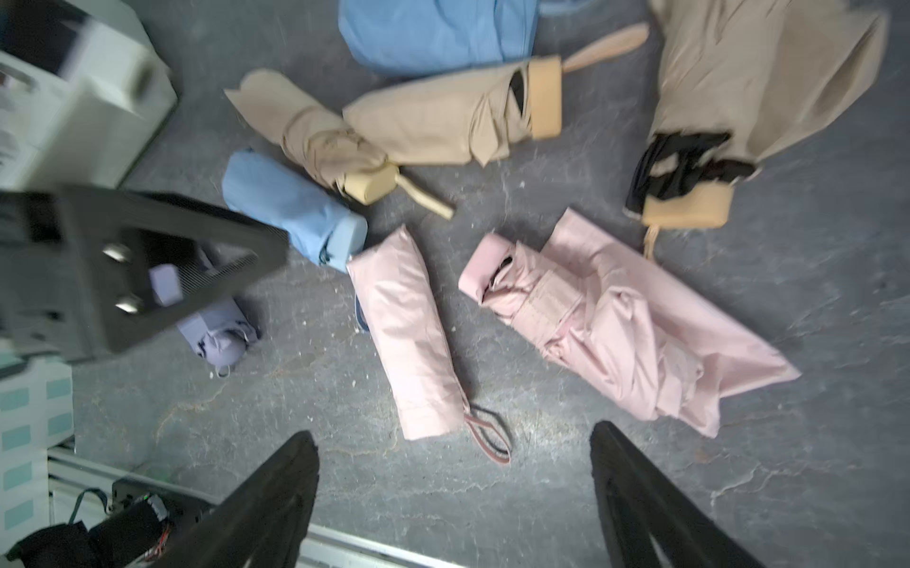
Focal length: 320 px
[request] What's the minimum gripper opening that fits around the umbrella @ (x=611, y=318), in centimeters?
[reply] Approx. 9.7 centimeters.
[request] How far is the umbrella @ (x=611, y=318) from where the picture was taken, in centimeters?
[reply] Approx. 20.4 centimeters.
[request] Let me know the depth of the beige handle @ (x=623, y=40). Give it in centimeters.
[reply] Approx. 22.2 centimeters.
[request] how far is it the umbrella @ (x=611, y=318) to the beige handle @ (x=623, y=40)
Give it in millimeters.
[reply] Approx. 181 millimeters.
